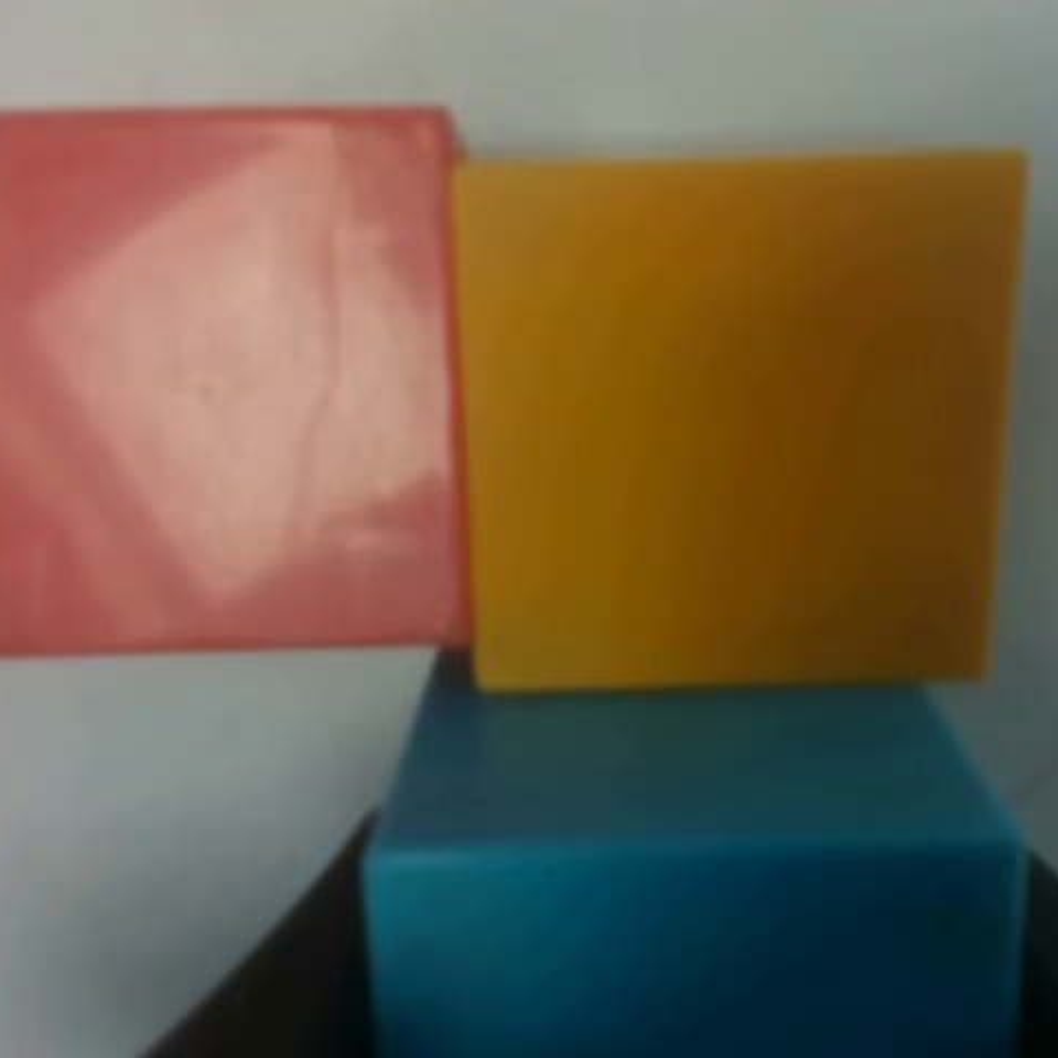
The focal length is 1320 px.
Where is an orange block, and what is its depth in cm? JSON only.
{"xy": [735, 369], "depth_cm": 10.8}
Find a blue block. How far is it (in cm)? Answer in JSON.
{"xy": [721, 871], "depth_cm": 9.3}
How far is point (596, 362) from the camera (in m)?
0.11
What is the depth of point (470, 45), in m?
0.13
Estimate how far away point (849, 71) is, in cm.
13.6
